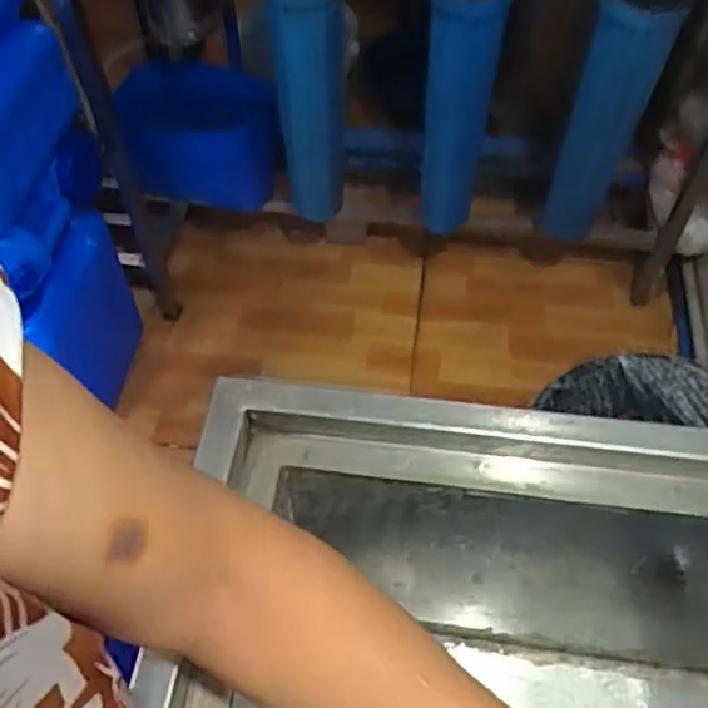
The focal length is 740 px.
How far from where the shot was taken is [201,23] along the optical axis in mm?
1274

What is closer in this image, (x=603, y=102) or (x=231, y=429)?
(x=231, y=429)

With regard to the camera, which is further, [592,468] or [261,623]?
[592,468]

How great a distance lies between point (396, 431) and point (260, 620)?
225 millimetres

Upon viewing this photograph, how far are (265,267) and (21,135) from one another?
778mm

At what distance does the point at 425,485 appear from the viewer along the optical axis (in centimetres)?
53.5

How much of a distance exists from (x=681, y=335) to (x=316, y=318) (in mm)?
906

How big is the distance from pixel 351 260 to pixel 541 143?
55.3 cm

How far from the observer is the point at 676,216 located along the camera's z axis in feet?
5.408

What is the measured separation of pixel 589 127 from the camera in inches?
53.23

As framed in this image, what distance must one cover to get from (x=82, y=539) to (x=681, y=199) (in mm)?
1644

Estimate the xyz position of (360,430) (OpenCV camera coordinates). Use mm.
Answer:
(5, 55, 544)

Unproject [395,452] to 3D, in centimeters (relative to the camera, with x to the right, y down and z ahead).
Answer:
(3.0, 7.1, 54.3)

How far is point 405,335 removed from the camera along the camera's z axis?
1.820m

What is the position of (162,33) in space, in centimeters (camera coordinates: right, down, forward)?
(-37.2, -62.3, 140.5)

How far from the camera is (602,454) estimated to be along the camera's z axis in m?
0.522

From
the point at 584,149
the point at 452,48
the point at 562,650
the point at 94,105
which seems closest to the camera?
the point at 562,650

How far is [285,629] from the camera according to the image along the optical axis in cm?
33.7

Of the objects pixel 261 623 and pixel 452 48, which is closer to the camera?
pixel 261 623

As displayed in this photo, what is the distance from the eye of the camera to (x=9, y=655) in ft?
0.727

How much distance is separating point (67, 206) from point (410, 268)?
0.893m

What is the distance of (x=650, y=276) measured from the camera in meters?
1.783

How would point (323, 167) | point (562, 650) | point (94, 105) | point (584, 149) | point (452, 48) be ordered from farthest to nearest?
point (323, 167) → point (584, 149) → point (94, 105) → point (452, 48) → point (562, 650)
